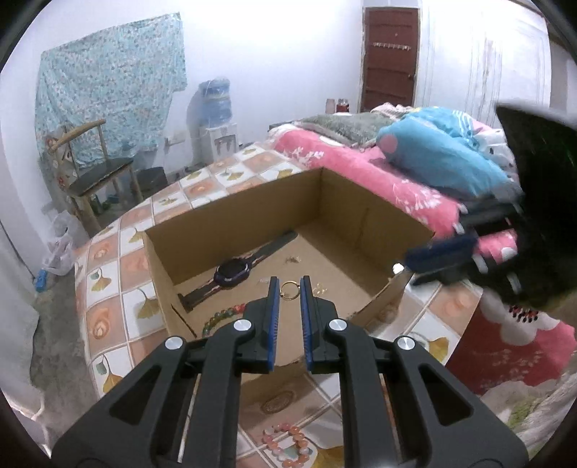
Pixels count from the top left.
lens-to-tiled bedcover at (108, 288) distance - 11.2 in
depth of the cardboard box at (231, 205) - 11.9 in
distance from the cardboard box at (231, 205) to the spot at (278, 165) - 12.8 in
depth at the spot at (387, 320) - 10.4 in
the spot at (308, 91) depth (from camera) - 82.1 in
